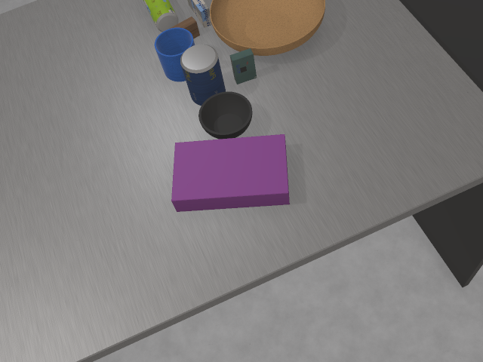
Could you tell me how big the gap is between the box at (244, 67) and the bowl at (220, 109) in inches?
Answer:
2.3 inches
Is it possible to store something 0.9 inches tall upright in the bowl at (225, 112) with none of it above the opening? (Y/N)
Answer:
Y
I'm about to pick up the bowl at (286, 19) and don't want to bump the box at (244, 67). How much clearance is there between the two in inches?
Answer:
0.3 inches
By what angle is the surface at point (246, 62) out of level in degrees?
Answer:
90°
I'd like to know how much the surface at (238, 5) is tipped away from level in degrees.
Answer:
27°
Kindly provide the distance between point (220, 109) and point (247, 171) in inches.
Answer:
7.0 inches
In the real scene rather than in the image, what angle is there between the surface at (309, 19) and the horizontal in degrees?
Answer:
26°
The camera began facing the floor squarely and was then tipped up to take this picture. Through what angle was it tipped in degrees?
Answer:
31°
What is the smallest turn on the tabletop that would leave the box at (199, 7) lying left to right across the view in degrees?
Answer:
63°
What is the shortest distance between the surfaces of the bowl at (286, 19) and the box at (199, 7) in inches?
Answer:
0.4 inches
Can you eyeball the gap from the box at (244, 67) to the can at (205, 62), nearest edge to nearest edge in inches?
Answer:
1.0 inches
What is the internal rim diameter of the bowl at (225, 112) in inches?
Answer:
3.7 inches
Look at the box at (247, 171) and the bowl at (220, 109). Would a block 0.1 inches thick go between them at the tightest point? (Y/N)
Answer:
Y
